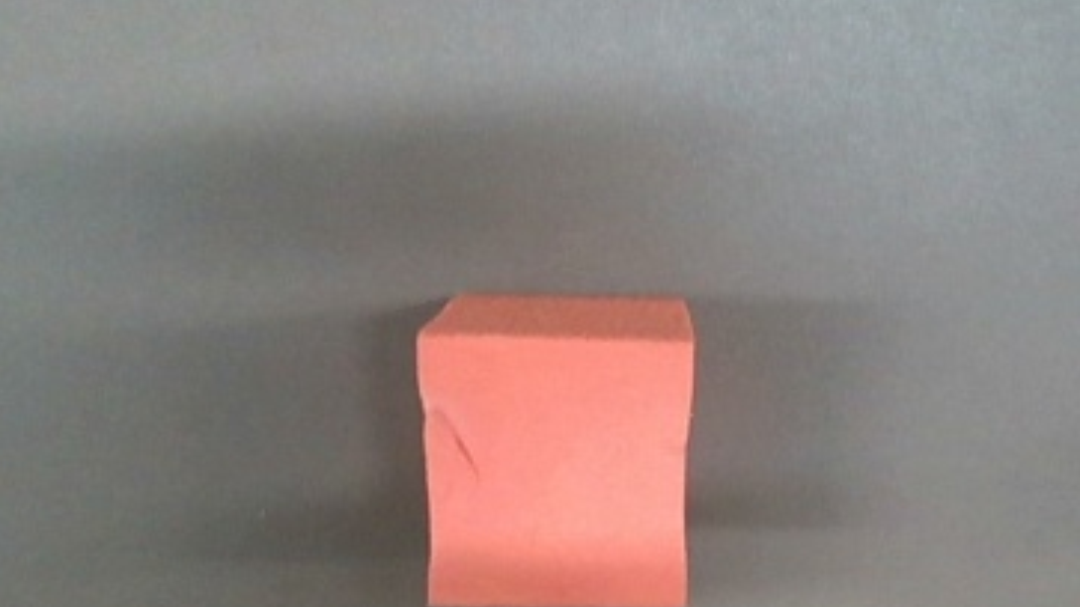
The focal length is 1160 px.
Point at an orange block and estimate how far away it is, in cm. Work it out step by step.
Position in the image: (557, 453)
Edge pixels: (426, 453), (688, 453)
Apparent span = 688 − 426 = 262 px
True span ≈ 6.0 cm
Depth = focal length × true span ÷ apparent span = 1160 × 6.0 ÷ 262 = 26.6 cm
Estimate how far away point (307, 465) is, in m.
0.315
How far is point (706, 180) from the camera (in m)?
0.295
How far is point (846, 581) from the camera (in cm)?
32.8
